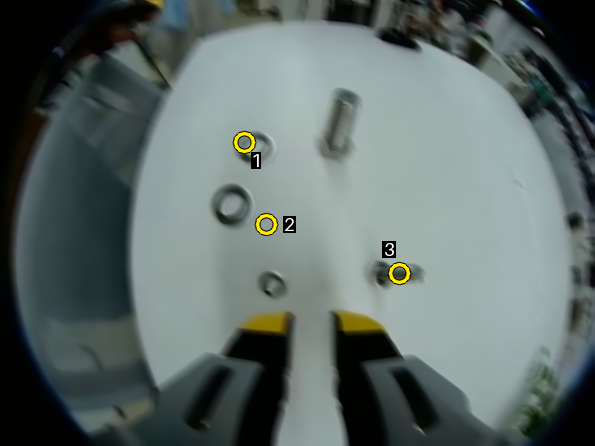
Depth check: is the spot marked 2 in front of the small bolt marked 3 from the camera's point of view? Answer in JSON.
{"estimate": false}
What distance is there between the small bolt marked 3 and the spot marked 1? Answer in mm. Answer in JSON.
{"estimate_mm": 172}
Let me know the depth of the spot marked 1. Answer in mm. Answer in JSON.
{"estimate_mm": 173}
